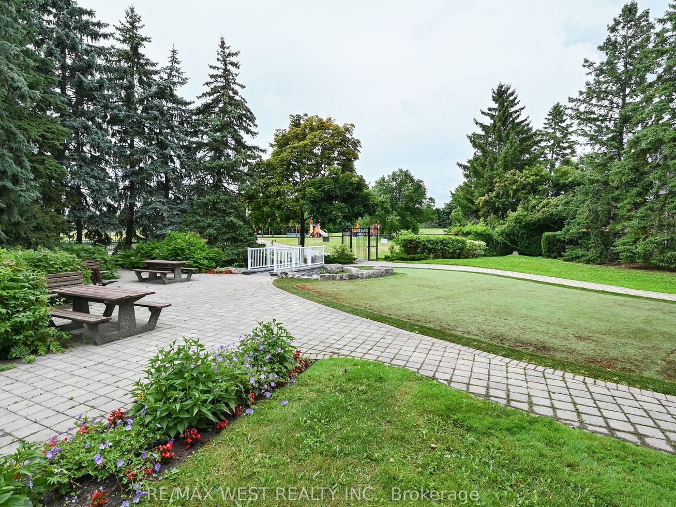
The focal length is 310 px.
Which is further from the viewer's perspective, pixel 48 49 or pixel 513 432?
pixel 48 49

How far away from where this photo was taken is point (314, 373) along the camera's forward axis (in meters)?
3.32

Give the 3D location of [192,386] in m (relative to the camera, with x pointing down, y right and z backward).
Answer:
(1.03, -1.14, -2.37)

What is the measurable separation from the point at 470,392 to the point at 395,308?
3.69 metres

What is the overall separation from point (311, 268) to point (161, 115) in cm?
1150

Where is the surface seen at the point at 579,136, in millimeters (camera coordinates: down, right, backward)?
(-6646, 13472, -18920)

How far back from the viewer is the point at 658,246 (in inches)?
541

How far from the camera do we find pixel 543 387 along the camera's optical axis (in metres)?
3.42

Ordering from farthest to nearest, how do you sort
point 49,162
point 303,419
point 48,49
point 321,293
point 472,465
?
point 48,49, point 49,162, point 321,293, point 303,419, point 472,465

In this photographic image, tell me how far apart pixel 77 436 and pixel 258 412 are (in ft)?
4.09

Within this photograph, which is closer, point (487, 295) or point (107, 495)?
point (107, 495)

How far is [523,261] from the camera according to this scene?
660 inches

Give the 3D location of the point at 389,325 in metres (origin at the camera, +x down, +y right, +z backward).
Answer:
(1.23, 0.85, -5.53)

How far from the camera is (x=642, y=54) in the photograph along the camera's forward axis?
1526 cm

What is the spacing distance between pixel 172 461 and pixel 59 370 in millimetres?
2410

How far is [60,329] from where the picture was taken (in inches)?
176

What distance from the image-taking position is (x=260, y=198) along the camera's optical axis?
16.4 metres

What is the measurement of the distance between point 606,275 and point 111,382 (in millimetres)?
15673

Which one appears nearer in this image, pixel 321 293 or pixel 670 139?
pixel 321 293

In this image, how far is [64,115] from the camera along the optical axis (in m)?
13.1

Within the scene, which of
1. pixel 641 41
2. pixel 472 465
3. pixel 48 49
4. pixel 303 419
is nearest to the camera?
pixel 472 465

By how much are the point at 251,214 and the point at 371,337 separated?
13750mm

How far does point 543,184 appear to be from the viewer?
23.5m
